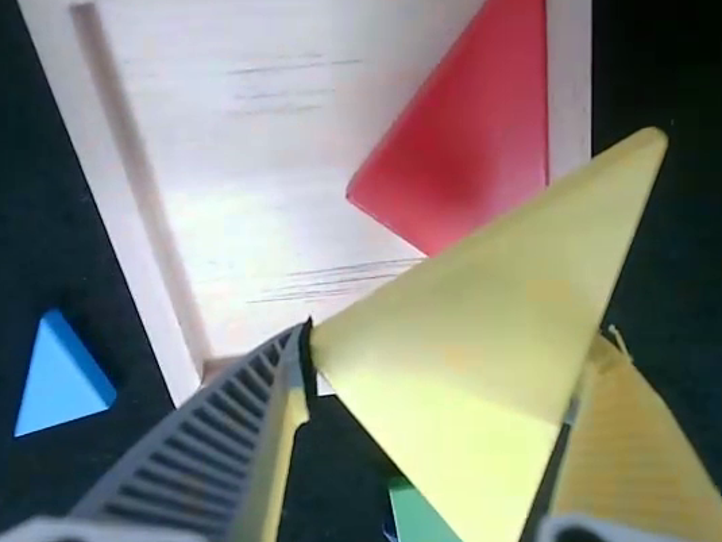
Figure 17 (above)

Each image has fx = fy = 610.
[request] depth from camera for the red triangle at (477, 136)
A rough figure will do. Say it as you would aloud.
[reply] Six inches
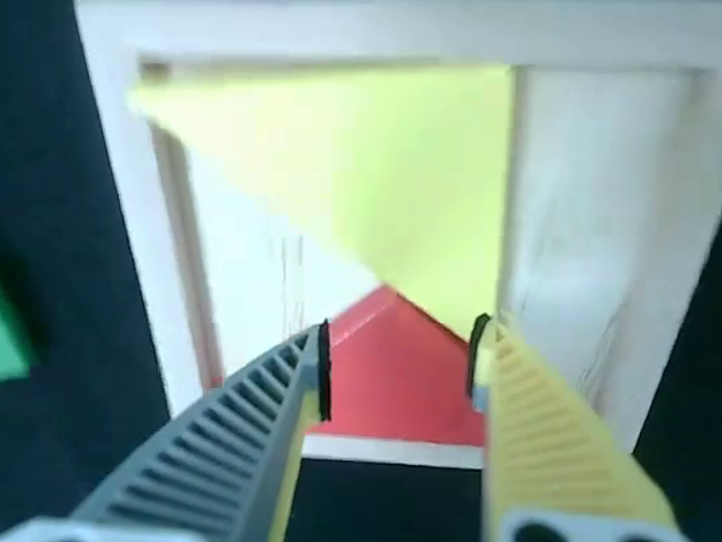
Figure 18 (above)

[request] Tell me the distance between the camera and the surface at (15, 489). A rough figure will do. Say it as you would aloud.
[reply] Eight inches
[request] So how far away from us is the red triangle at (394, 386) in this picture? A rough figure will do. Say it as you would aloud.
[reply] Six inches
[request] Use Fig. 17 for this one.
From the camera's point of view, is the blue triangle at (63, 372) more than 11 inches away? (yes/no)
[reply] No
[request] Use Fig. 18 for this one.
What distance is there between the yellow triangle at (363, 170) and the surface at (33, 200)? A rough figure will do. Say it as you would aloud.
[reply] Three inches
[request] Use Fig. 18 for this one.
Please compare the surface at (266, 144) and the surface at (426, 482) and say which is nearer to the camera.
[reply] The surface at (266, 144)
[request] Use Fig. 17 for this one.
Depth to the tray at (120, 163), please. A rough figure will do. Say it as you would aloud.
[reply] Six inches
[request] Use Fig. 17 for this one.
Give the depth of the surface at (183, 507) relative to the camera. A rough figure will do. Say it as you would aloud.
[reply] Three inches
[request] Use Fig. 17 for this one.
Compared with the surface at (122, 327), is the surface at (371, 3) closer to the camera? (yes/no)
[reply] Yes
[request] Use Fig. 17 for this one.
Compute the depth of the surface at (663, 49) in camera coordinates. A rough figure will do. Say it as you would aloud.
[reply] Five inches
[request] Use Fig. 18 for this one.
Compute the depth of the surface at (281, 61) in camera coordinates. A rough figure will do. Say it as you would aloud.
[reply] Five inches
